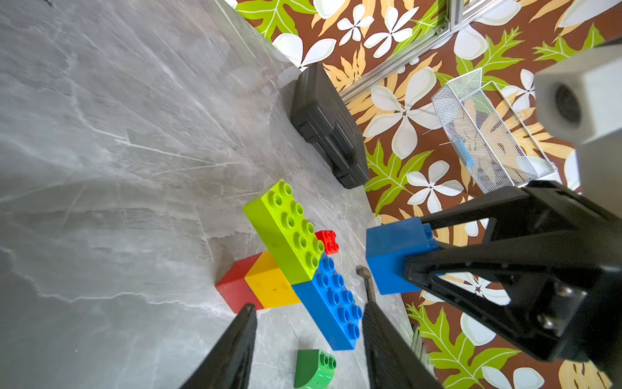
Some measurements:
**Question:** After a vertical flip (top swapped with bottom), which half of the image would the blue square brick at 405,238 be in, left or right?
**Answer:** Right

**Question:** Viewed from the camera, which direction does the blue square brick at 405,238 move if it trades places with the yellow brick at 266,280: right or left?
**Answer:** Left

